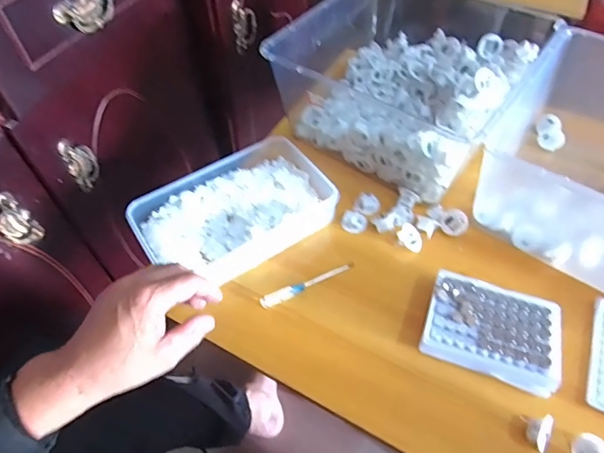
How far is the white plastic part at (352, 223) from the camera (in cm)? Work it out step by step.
Edge pixels: (340, 222), (367, 222)
Actual size parallel to the image plane ≈ 3.6 cm
Size in pixels = 367 − 340 = 27 px
Focal length ≈ 440 px
Depth = focal length × actual size ÷ size in pixels = 440 × 3.6 ÷ 27 = 58.7 cm
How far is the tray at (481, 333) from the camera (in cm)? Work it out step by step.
Edge pixels: (426, 314), (562, 354)
Actual size parallel to the image plane ≈ 15.4 cm
Size in pixels = √((562 − 426)² + (354 − 314)²) = 142 px
Depth = focal length × actual size ÷ size in pixels = 440 × 15.4 ÷ 142 = 47.7 cm
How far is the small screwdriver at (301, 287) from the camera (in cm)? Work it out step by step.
Edge pixels: (260, 304), (352, 264)
Actual size parallel to the image plane ≈ 12.2 cm
Size in pixels = √((352 − 260)² + (304 − 264)²) = 100 px
Depth = focal length × actual size ÷ size in pixels = 440 × 12.2 ÷ 100 = 53.7 cm
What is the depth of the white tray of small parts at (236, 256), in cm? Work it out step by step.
Edge pixels: (148, 259), (322, 172)
Actual size parallel to the image plane ≈ 25.6 cm
Size in pixels = √((322 − 148)² + (259 − 172)²) = 195 px
Depth = focal length × actual size ÷ size in pixels = 440 × 25.6 ÷ 195 = 57.8 cm
